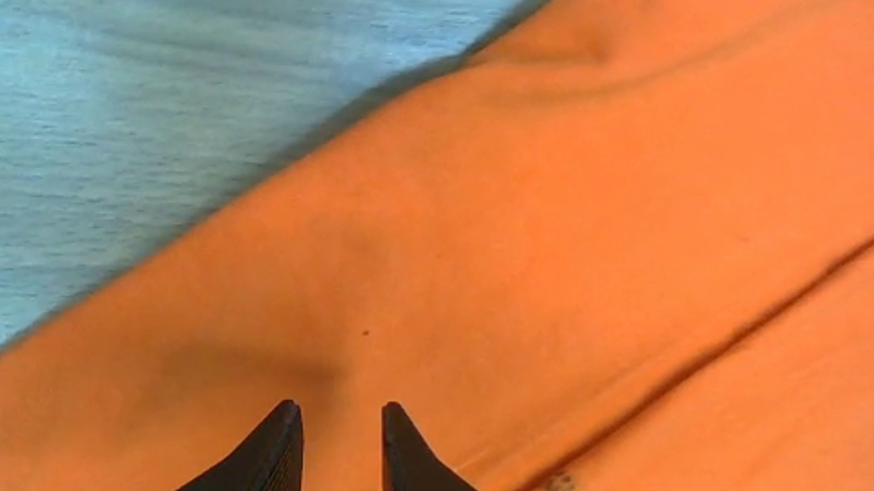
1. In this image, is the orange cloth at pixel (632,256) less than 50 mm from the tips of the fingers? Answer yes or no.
no
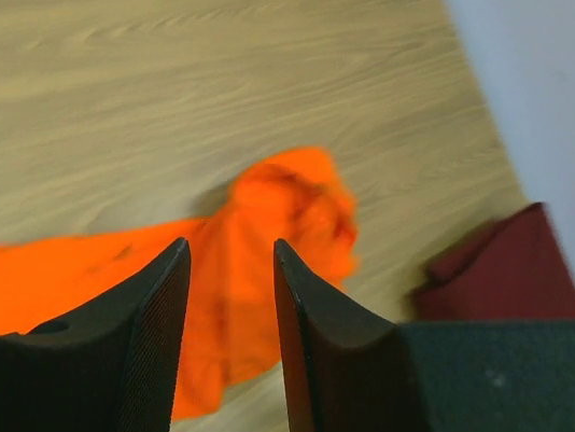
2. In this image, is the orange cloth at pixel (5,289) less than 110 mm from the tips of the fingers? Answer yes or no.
no
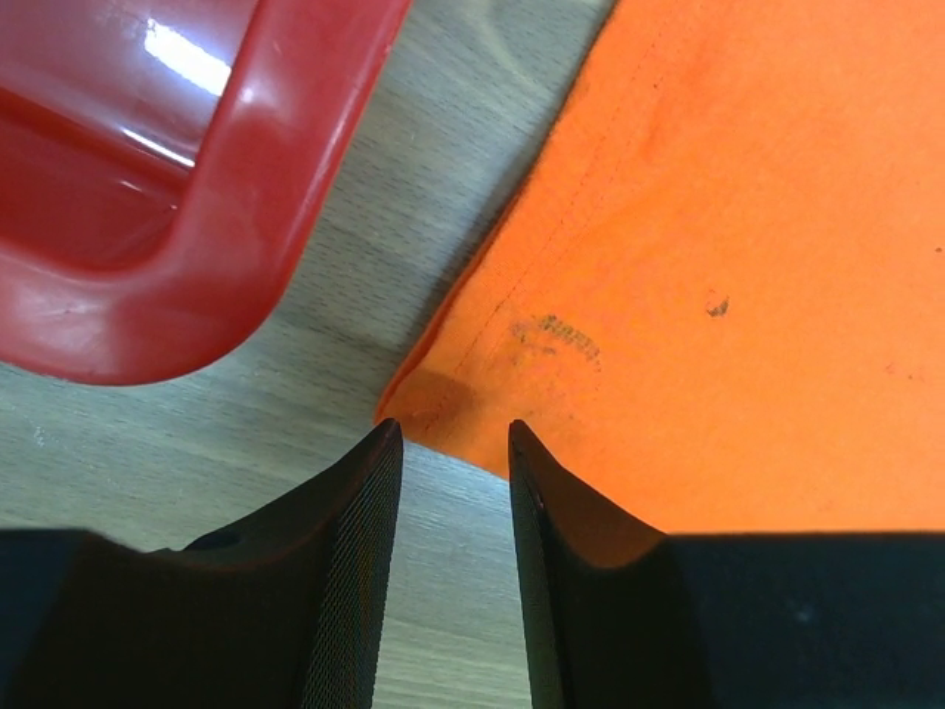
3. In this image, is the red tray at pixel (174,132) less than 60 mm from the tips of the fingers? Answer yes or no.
no
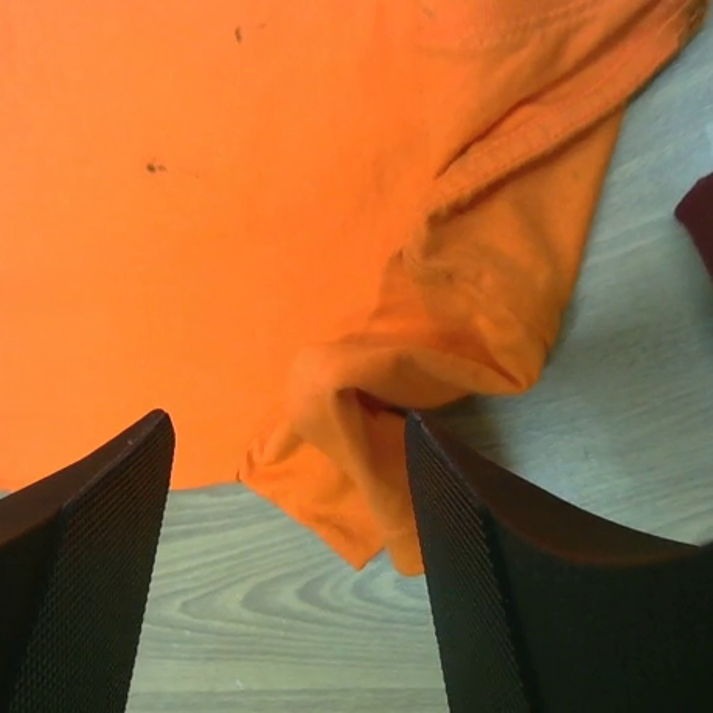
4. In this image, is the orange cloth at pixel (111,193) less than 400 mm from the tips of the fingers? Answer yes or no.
yes
